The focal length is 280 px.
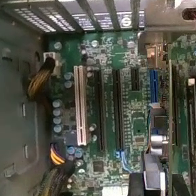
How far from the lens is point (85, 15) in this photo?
25.6 centimetres

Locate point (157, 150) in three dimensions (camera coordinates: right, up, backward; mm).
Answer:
(31, -28, -144)

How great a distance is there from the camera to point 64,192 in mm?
320

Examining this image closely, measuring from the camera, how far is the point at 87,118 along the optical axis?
315 mm

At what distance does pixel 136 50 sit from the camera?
1.015 feet

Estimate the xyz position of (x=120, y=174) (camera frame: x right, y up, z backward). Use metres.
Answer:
(0.025, -0.086, -0.311)

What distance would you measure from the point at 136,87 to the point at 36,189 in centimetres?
14.6

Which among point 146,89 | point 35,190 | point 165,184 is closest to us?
point 165,184

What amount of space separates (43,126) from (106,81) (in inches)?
3.28

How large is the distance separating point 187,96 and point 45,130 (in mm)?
159

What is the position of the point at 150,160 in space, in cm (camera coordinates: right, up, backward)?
(2.8, -3.3, -14.4)

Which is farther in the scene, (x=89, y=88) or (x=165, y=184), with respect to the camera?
(x=89, y=88)

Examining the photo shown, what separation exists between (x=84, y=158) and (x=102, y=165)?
0.074 feet

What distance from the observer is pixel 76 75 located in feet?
1.00

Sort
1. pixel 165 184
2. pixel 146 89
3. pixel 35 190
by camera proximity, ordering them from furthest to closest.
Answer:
pixel 146 89 → pixel 35 190 → pixel 165 184

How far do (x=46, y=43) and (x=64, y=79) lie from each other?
4.6 centimetres

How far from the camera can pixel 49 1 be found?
0.21 meters

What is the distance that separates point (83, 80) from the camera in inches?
12.09

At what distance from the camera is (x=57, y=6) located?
8.89 inches

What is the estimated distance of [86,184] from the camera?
31.7cm

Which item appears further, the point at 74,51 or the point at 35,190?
the point at 74,51

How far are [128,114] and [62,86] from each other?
0.08 meters

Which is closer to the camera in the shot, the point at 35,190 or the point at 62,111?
the point at 35,190
